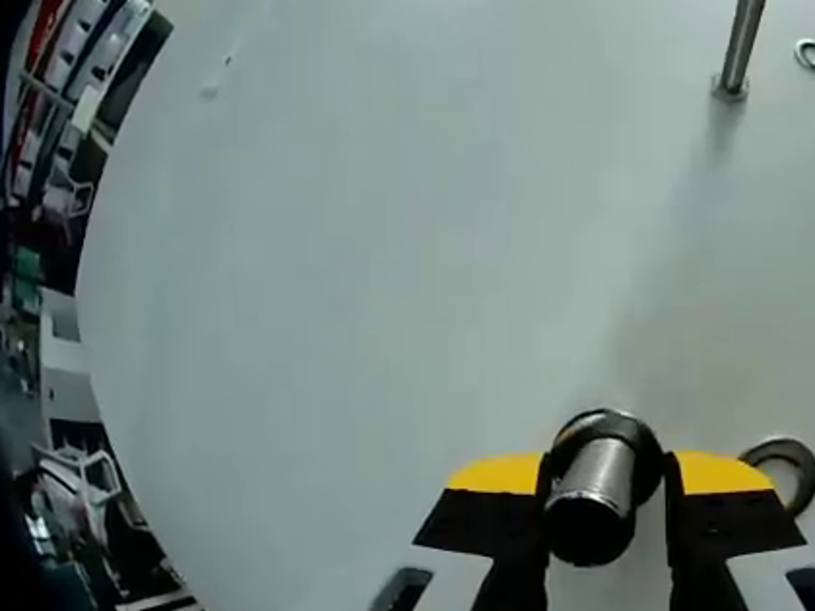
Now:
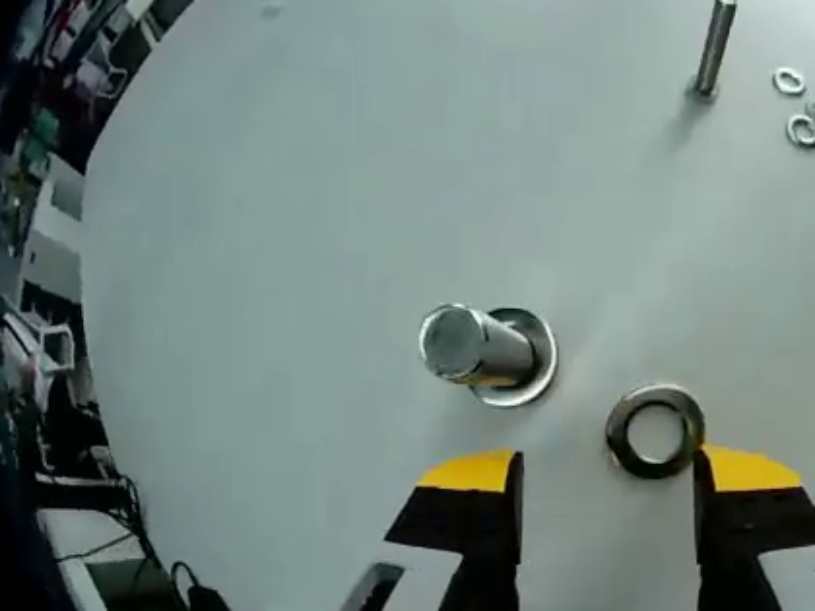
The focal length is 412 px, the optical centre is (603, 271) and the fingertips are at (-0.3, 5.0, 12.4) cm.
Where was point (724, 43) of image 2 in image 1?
[754, 32]
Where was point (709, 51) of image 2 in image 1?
[736, 43]
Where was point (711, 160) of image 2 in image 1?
[761, 168]
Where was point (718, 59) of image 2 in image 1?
[748, 50]
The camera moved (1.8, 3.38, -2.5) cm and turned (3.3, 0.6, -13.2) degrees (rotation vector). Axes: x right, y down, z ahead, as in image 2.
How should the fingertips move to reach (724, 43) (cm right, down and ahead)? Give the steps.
In image 1: (754, 32)
Lens distortion: too large to triangulate
Depth by eye ~ 15.1 cm
Right of the camera ~ 5.2 cm
Down from the camera ~ -9.7 cm
From the fingertips = (right, down, depth) - fingertips = (5.2, -9.7, 15.1) - (-0.3, 5.0, 12.4) = (5.5, -14.7, 2.7) cm
If I closed now, would that point be between the fingertips? no
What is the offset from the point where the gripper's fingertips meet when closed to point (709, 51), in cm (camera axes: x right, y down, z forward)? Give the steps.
In image 1: (736, 43)
Lens distortion: too large to triangulate
Depth by eye ~ 15.7 cm
Right of the camera ~ 4.6 cm
Down from the camera ~ -9.6 cm
From the fingertips = (right, down, depth) - fingertips = (4.6, -9.6, 15.7) - (-0.3, 5.0, 12.4) = (4.9, -14.6, 3.3) cm
If I closed now, would that point be between the fingertips? no
